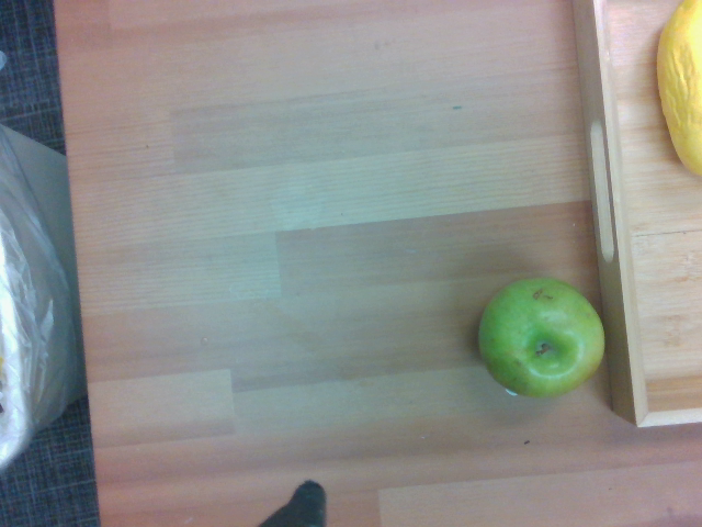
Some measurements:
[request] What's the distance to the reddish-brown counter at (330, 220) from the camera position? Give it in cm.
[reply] Estimated at 43.9 centimetres.
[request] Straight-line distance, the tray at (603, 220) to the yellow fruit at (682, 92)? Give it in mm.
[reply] Just about 89 millimetres.
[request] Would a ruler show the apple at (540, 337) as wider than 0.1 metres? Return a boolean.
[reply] False
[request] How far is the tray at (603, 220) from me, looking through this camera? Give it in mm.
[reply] Approximately 420 millimetres.
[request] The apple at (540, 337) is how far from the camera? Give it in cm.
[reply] Its depth is about 37.2 centimetres.
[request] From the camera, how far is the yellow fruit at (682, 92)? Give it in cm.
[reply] Looks like 40.9 centimetres.
